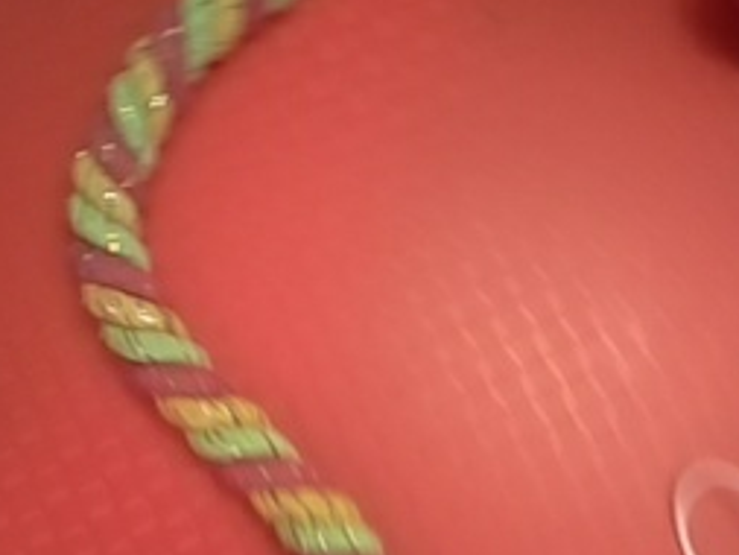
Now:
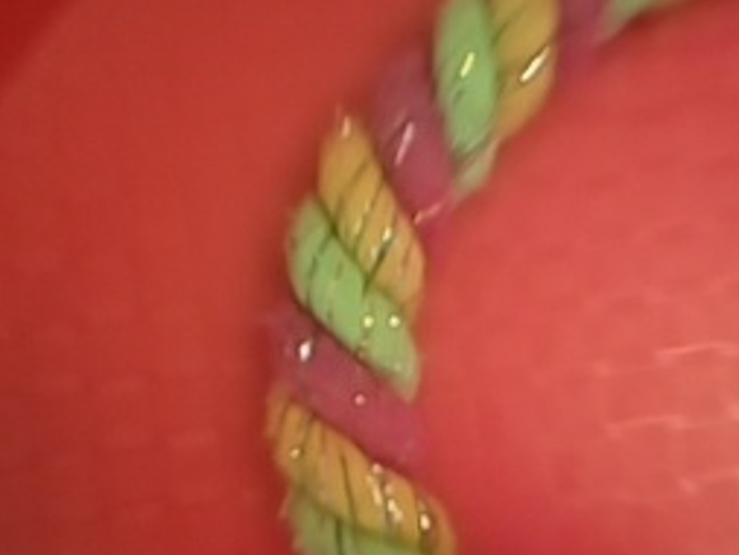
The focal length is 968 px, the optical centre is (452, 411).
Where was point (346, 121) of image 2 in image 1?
[79, 152]
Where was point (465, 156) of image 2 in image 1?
[138, 151]
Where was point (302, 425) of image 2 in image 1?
[96, 290]
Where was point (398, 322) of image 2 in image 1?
[129, 234]
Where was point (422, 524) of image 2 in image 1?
[165, 323]
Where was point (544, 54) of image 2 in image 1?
[165, 94]
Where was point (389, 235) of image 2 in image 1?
[112, 194]
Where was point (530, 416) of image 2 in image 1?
[212, 266]
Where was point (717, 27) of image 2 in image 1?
[254, 57]
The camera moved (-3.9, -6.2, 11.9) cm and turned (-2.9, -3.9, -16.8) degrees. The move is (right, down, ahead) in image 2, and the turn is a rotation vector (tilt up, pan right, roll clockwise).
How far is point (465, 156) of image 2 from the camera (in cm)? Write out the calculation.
In image 1: (138, 151)
Lens distortion: small
Corrected for the turn = (138, 151) rotated by (2.9, 3.9, 16.8) degrees = (299, 32)
Parallax in x = 299 − 465 = -166 px
Pixels from centre = 299 − 452 = -153 px
Depth = (focal length × move right − pixels from centre × move ahead) / parallax = (968 × (-3.9) − (-153) × 11.9) / (-166) = (-3775.2 − (-1820.7)) / (-166) = -1954.5 / (-166) = 11.8 cm
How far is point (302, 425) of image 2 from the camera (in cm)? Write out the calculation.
In image 1: (96, 290)
Lens distortion: small
Corrected for the turn = (96, 290) rotated by (2.9, 3.9, 16.8) degrees = (221, 156)
Parallax in y = 156 − 425 = -269 px
Pixels from centre = 156 − 411 = -255 px
Depth = (focal length × move down − pixels from centre × move ahead) / parallax = (968 × (-6.2) − (-255) × 11.9) / (-269) = (-6001.6 − (-3034.5)) / (-269) = -2967.1 / (-269) = 11.0 cm
